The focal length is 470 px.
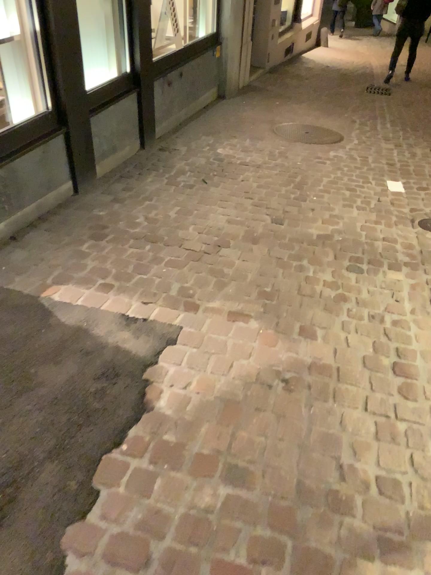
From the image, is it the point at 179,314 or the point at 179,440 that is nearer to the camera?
the point at 179,440

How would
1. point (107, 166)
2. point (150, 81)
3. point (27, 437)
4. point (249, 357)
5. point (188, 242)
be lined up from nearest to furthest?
point (27, 437)
point (249, 357)
point (188, 242)
point (107, 166)
point (150, 81)

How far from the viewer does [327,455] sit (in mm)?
1479

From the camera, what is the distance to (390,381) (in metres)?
1.79

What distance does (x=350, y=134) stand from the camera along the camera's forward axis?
477 cm

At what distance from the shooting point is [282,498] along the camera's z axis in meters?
1.34

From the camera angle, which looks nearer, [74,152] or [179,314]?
[179,314]

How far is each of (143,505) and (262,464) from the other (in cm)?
37

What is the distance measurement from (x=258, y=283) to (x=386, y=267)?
75 cm

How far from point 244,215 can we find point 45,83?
1.38 meters

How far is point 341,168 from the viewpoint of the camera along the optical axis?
3887 mm

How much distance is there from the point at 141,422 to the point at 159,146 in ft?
9.77

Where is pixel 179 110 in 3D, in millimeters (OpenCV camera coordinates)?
(-341, -1669, 4629)

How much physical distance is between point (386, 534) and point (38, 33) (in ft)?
9.13

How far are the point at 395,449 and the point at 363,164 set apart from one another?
3.02 metres

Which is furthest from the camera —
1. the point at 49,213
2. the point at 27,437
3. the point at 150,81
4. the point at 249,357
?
the point at 150,81

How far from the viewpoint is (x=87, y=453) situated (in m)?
1.43

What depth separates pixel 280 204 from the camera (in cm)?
317

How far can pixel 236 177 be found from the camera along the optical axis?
352cm

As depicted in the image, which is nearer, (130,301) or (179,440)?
(179,440)

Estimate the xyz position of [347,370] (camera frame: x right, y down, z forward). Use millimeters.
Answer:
(514, 344, 1829)

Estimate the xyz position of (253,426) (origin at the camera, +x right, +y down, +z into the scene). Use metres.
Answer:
(0.13, 0.48, 1.56)

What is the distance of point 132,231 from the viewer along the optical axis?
105 inches
